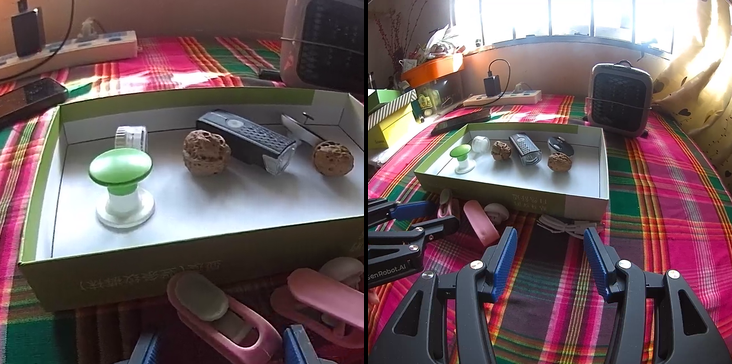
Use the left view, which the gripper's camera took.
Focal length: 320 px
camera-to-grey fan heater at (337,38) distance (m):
0.283
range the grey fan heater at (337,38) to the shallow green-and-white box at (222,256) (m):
0.279
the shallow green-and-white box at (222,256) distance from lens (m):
0.128
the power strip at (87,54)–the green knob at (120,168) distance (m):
0.313
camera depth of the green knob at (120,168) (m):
0.161
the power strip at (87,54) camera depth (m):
0.403
